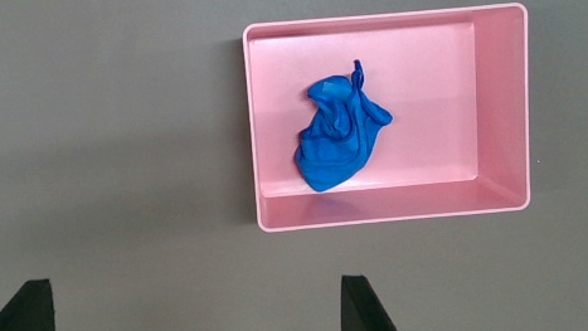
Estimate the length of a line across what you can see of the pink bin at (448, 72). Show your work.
Physical span ≈ 33.0 cm
Edge pixels: (251, 128), (526, 107)
Apparent span = √((526 − 251)² + (128 − 107)²) = 276 px
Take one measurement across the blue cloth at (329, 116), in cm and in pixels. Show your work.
Physical span ≈ 12.4 cm
Edge pixels: (312, 86), (359, 167)
Apparent span = √((359 − 312)² + (167 − 86)²) = 94 px
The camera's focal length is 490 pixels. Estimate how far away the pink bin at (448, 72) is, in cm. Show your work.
Distance = focal length × physical span ÷ apparent span = 490 × 33.0 ÷ 276 = 58.6 cm
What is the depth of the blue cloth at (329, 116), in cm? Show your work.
Distance = focal length × physical span ÷ apparent span = 490 × 12.4 ÷ 94 = 64.6 cm
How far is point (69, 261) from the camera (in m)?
0.67
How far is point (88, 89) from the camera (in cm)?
64.3
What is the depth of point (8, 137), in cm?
65.1
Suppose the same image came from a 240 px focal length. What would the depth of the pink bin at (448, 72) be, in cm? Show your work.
Distance = focal length × physical span ÷ apparent span = 240 × 33.0 ÷ 276 = 28.7 cm
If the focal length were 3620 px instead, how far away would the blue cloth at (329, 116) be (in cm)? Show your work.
Distance = focal length × physical span ÷ apparent span = 3620 × 12.4 ÷ 94 = 477.5 cm
